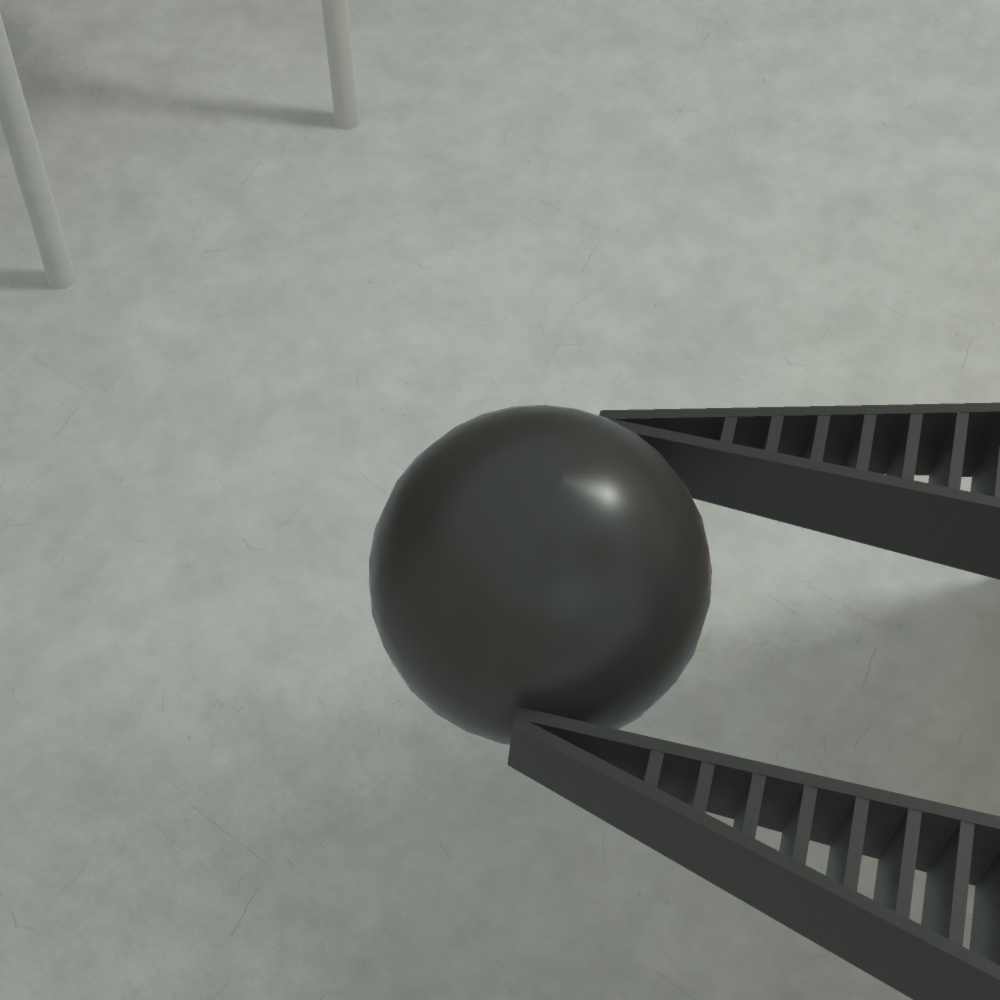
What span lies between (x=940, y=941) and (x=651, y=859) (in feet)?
3.585

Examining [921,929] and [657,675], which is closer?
[921,929]

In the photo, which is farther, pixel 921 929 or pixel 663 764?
pixel 663 764

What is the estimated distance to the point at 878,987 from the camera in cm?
128.7

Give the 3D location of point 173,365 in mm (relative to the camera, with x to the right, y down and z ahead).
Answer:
(-324, -134, 1712)

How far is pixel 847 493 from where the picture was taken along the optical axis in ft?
1.135

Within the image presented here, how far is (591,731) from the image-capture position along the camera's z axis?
12.13 inches

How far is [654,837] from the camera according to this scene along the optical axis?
31.1 centimetres

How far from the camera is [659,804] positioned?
30.1cm

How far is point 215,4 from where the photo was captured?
2.099 m

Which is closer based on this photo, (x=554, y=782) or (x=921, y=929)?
(x=921, y=929)

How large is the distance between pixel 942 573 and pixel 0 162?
1115 mm

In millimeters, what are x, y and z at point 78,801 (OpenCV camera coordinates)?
(-343, 245, 1400)

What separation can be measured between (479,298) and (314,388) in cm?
20.3

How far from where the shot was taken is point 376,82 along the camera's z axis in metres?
1.995

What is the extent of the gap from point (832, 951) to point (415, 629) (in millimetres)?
94

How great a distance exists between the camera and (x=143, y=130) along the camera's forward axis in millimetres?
1947

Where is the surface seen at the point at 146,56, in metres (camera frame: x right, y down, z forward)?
(-0.418, -0.524, 2.035)

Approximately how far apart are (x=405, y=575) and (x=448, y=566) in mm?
11

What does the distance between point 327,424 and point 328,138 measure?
0.432 meters

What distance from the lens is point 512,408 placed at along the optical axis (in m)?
0.332
